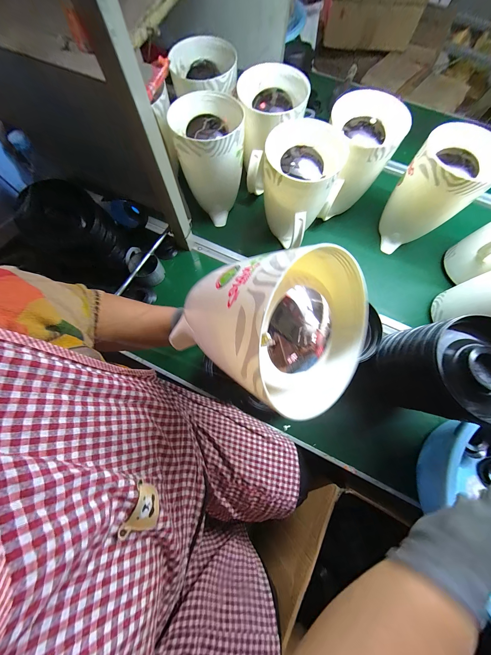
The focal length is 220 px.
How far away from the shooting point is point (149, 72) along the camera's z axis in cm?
33.8

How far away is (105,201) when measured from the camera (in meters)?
0.613

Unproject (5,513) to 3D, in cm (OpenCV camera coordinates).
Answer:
(-14.0, 10.8, 12.8)

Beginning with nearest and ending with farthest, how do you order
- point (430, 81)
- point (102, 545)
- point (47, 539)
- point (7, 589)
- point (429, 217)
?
point (7, 589) → point (47, 539) → point (102, 545) → point (429, 217) → point (430, 81)

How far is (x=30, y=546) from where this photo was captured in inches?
5.02

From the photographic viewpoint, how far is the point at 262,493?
40.2 cm

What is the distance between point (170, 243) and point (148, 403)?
19.20 inches

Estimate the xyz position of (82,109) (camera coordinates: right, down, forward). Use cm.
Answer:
(-30.6, -40.8, 41.3)

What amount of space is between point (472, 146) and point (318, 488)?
80.9cm

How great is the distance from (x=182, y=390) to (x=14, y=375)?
1.067 feet

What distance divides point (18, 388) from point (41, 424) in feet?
0.110

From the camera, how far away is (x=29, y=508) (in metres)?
0.138

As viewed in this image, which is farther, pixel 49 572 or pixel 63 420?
pixel 63 420

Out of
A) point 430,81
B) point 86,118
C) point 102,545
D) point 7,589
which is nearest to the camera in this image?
point 7,589

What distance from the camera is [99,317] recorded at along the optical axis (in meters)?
0.355

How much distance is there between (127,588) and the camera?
184mm

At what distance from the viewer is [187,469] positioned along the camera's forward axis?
1.020ft

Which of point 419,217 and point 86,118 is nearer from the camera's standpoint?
point 86,118

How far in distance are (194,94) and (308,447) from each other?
0.803 m

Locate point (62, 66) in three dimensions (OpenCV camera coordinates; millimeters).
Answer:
(-289, -412, 348)

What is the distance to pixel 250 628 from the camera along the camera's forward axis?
0.375 metres

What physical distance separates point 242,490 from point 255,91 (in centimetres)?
88.2

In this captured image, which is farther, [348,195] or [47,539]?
[348,195]
